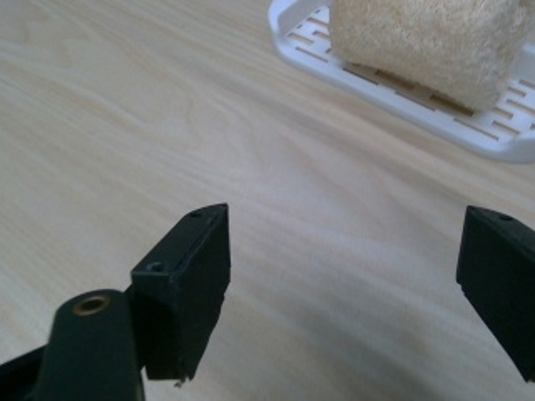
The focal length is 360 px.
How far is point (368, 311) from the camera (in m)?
0.13
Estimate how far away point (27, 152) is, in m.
0.17
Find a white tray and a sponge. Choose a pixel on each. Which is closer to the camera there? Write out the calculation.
White tray: at (497, 137), depth: about 16.6 cm
Sponge: at (445, 44), depth: about 13.7 cm
Compare the depths: 13.7 < 16.6
Closer to the camera: sponge
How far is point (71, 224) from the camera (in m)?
0.15
